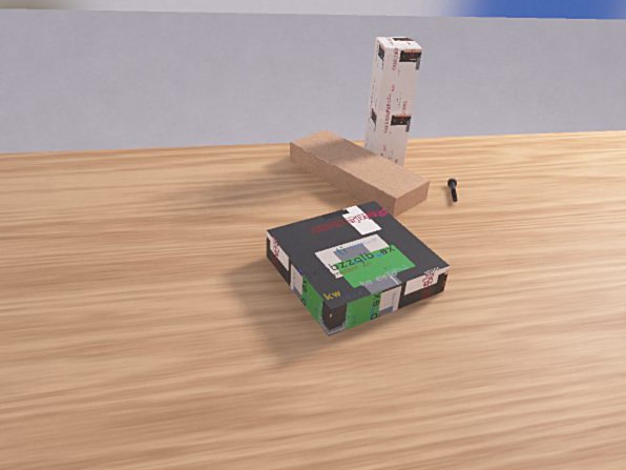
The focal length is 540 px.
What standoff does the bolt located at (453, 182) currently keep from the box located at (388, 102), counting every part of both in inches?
about 2.5 inches
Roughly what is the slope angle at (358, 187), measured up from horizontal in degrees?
about 90 deg
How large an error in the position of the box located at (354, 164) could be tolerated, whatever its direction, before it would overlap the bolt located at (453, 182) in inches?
about 1.1 inches
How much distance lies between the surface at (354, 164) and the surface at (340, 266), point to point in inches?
about 7.8 inches
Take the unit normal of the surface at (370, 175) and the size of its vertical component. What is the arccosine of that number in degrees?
about 0 deg
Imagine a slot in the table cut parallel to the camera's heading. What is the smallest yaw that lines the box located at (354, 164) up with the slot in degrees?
about 46 deg
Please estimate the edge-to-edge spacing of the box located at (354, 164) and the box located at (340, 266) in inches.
about 1.1 inches
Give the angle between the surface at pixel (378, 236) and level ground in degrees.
about 0 deg
